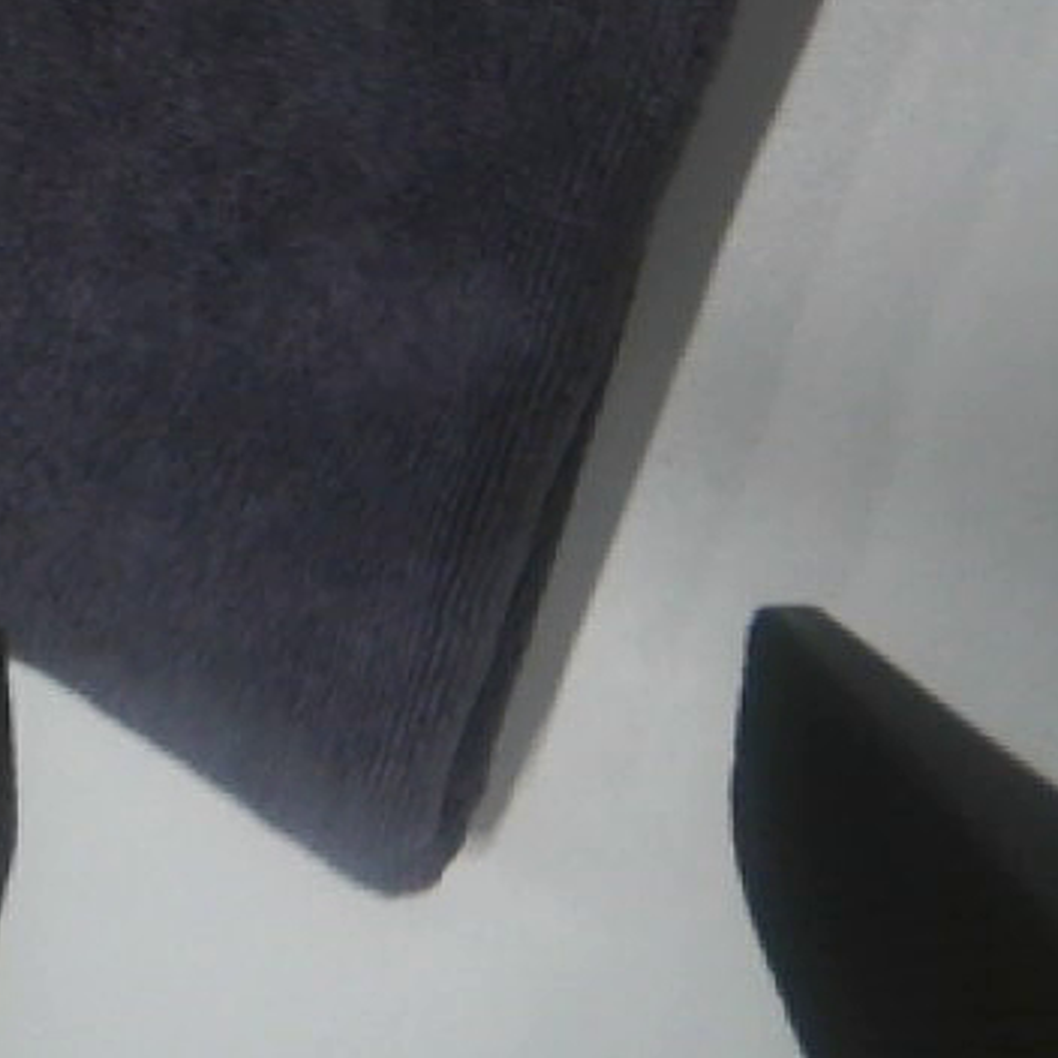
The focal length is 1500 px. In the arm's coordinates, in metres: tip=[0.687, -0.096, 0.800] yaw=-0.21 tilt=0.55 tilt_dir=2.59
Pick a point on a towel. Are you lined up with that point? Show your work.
Towel: at (202, 58)
Going straight down, the gripper lands at: (614, 527)
Offset right in the picture ≈ -0.052 m
Offset up in the picture ≈ 0.052 m
Picture right, in the arm's axes = (cos(yaw), sin(yaw)) = (cos(-0.21), sin(-0.21)) = (0.978, -0.208)
Picture up, in the arm's axes = (-sin(yaw), cos(yaw)) = (0.208, 0.978)
Move = offset right × picture right + offset up × picture up = -0.052 × (0.978, -0.208) + 0.052 × (0.208, 0.978) = (-0.040, 0.062) m
Target = tip + move = (0.687, -0.096) + (-0.040, 0.062) = (0.647, -0.034) m
Length of the move = √((-0.040)² + 0.062²) = 0.074 m
Lined up (within 0.02 m)? 0.074 ≥ 0.02, so no
